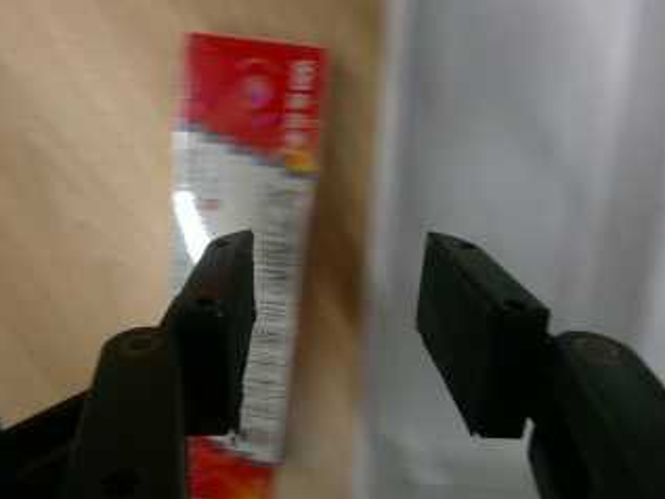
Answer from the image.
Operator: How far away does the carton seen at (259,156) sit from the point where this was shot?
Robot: 0.129 m
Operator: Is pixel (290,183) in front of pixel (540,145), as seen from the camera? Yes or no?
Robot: yes
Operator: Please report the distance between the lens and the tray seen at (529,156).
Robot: 0.155 m
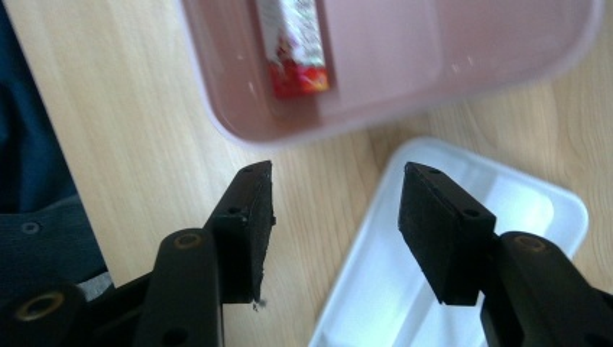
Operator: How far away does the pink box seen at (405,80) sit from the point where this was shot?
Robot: 0.248 m
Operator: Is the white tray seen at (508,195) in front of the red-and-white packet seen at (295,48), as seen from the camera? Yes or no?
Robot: no
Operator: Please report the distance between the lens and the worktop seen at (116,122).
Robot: 0.258 m
